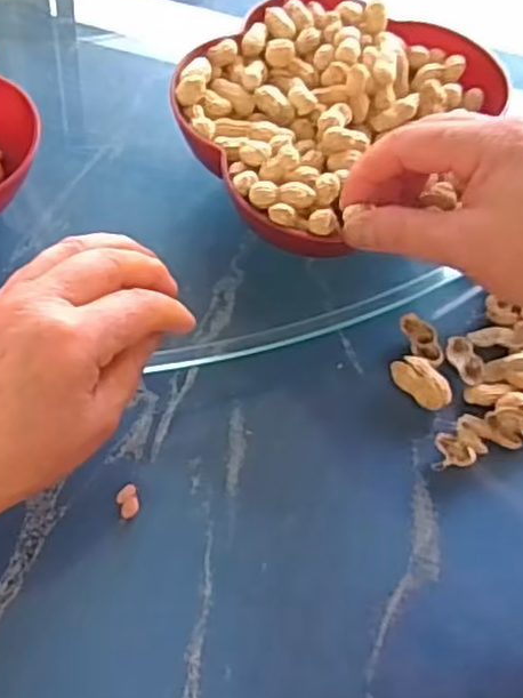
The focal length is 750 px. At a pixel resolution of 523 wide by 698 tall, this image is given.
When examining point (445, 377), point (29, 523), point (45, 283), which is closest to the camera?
point (45, 283)

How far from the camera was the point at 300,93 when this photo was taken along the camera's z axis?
0.399 m

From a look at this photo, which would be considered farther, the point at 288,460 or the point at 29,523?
the point at 288,460

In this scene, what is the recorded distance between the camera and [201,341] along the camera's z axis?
0.404 metres

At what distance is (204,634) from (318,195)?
0.206 metres

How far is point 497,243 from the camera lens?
11.87 inches

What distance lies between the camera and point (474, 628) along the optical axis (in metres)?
0.355

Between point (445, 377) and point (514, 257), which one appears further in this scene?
point (445, 377)

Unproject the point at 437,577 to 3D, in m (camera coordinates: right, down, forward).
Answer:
(0.079, 0.104, 0.363)

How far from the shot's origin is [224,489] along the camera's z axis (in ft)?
1.194

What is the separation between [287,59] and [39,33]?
0.173m

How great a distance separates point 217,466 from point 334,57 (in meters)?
0.227

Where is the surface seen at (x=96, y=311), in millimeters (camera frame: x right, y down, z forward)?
(-65, -15, 287)

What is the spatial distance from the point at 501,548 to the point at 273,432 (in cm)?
12.1

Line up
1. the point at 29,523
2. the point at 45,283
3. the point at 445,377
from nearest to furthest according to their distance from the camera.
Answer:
the point at 45,283, the point at 29,523, the point at 445,377

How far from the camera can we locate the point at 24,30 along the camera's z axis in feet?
1.530

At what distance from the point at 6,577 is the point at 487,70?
366 millimetres

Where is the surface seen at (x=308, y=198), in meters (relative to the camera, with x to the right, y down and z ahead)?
(0.021, -0.071, 0.359)

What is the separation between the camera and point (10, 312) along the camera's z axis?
27.6 cm

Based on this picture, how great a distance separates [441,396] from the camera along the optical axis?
393mm

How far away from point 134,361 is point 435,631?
0.180 m

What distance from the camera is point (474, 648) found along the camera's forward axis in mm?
350
